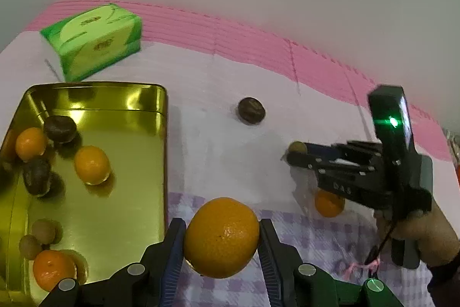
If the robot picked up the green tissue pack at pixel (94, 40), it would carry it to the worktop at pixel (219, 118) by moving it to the right in the frame.
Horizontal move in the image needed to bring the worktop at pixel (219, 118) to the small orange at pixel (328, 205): right.
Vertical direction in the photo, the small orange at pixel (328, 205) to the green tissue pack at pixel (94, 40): up.
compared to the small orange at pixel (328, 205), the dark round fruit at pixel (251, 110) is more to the left in this shot.
